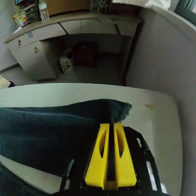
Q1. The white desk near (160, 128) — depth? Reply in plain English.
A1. Its depth is about 0.204 meters.

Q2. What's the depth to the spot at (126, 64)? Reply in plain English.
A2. The spot at (126, 64) sits about 1.018 meters away.

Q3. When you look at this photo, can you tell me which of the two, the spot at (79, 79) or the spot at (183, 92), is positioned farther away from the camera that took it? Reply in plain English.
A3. The spot at (79, 79) sits farther back.

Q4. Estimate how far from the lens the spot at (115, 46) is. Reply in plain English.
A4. 1.387 meters, roughly.

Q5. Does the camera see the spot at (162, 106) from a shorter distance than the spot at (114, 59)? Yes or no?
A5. Yes

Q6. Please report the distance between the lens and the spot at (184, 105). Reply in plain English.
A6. Its depth is about 0.229 meters.

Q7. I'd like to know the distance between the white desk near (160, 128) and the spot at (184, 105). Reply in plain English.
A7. Roughly 0.128 meters in a straight line.

